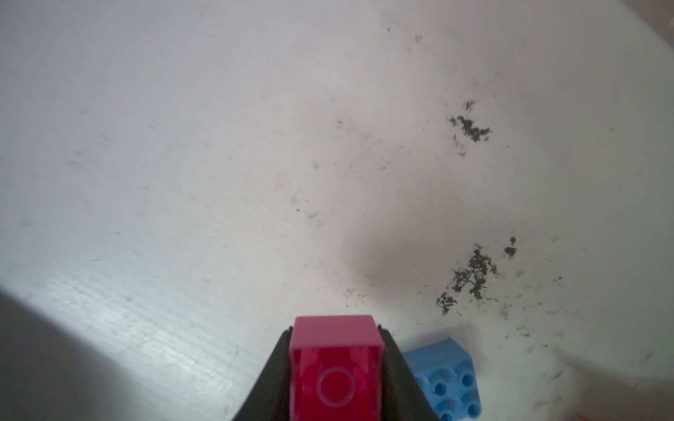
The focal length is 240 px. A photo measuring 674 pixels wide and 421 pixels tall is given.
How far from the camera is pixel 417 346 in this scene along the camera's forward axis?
0.15 m

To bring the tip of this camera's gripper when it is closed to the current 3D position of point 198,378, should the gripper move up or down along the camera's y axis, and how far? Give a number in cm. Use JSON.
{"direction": "down", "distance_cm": 4.1}

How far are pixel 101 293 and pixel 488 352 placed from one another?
0.23m

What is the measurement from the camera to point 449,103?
154 mm

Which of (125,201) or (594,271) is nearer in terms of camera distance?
(125,201)

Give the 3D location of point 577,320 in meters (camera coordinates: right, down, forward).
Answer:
(0.166, 0.074, 0.163)

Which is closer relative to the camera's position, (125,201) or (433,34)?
(125,201)

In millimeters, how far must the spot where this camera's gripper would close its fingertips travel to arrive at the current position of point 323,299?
49

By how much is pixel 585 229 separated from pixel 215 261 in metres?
0.24

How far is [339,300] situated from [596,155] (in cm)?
20.2

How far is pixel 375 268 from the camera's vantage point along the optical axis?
0.482 ft

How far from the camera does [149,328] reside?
13.1cm

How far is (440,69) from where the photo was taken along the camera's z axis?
0.503ft

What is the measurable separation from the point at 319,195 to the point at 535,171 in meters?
0.15

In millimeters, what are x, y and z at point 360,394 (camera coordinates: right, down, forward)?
(8, 55, 73)

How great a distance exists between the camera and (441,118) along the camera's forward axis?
153 mm

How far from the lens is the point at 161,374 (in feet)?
0.43

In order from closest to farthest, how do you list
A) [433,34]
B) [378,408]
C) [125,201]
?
[378,408] → [125,201] → [433,34]

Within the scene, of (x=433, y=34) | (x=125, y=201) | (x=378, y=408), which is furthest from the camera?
(x=433, y=34)

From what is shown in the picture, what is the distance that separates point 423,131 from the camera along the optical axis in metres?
0.15

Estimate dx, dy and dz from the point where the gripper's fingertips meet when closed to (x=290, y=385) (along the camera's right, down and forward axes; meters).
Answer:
(-0.013, 0.002, -0.021)

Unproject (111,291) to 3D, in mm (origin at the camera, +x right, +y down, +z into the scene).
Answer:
(-123, 44, 129)

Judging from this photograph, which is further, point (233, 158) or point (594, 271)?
point (594, 271)

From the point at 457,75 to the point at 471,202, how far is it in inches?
3.07

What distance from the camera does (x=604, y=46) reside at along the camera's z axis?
0.553ft

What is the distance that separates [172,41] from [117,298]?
0.450 feet

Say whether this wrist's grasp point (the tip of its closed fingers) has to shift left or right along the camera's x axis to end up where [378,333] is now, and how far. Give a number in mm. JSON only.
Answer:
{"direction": "right", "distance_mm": 17}
